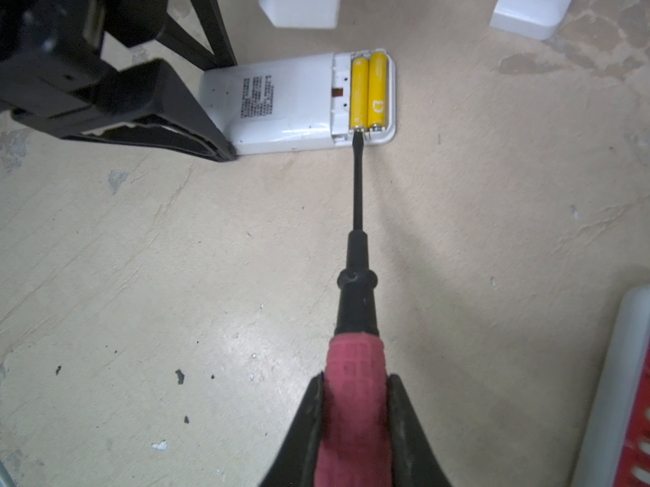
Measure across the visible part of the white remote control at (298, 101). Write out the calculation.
Actual span ≈ 5.3 cm
Edges: (294, 58), (303, 150)
Span in the image = √((303 - 294)² + (150 - 58)²) = 92 px
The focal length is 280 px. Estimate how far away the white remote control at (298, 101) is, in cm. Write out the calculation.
Distance from the camera = focal length · actual span / span in the image = 280 · 5.3 / 92 = 16.1 cm
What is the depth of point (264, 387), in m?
0.15
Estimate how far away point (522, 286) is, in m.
0.14
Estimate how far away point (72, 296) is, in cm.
18.8
